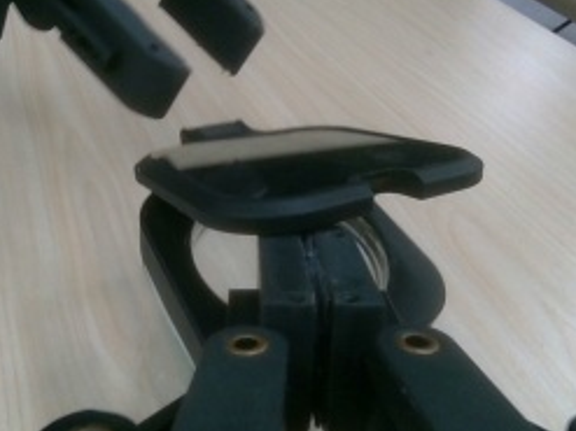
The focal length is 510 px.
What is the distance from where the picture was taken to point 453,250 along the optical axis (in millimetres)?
284

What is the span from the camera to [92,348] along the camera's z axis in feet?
0.65

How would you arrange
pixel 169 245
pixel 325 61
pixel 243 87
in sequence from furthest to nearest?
pixel 325 61
pixel 243 87
pixel 169 245

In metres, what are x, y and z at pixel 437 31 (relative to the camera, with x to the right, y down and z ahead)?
(0.145, -0.180, 0.510)

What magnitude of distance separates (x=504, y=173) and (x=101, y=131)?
0.26 metres

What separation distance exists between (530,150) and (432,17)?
0.728 ft

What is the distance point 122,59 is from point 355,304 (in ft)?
0.35

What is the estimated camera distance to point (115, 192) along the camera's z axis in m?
0.26

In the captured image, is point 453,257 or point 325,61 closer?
point 453,257

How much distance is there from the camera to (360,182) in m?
0.10

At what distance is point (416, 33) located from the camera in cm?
49.4

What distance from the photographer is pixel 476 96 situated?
42.5 centimetres

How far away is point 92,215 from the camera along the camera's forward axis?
0.813 ft

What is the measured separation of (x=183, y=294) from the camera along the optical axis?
4.37 inches

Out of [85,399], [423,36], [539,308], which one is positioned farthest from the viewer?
[423,36]

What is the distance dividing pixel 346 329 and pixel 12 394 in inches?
6.22

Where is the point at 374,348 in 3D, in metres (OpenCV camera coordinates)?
(0.012, 0.018, 0.069)

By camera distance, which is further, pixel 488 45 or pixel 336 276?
pixel 488 45

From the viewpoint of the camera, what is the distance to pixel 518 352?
0.791ft

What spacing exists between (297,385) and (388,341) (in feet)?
0.05

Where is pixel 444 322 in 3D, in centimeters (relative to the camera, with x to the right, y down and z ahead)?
(7.4, 5.1, 24.5)

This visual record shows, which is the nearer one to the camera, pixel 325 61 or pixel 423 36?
pixel 325 61

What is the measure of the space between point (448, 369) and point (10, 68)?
352 mm
